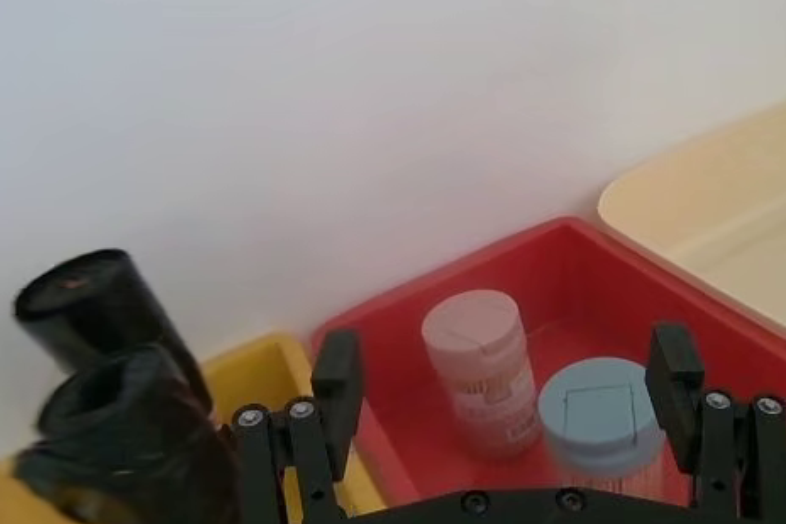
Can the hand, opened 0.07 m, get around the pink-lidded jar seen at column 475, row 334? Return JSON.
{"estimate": true}
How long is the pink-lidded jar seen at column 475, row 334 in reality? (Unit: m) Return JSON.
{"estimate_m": 0.091}
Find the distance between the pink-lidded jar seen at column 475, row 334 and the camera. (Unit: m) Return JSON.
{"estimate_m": 0.328}
